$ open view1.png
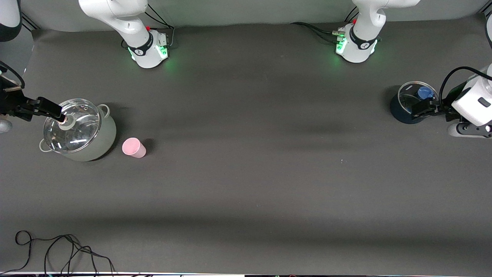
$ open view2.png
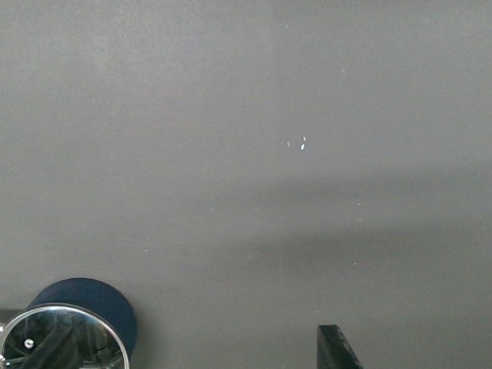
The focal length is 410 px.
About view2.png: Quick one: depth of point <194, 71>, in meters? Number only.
0.512

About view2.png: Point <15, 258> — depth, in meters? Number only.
0.557

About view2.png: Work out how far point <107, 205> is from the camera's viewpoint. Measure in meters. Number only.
0.546

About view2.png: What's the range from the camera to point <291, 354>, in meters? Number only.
0.611

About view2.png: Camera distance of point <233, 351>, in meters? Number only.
0.606

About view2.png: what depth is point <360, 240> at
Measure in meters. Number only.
0.574

